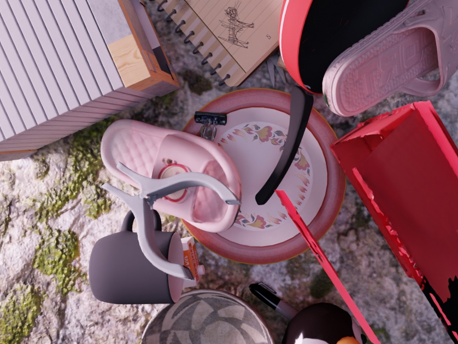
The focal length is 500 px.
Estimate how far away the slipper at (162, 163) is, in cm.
62.0
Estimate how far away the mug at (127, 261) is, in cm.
60.9
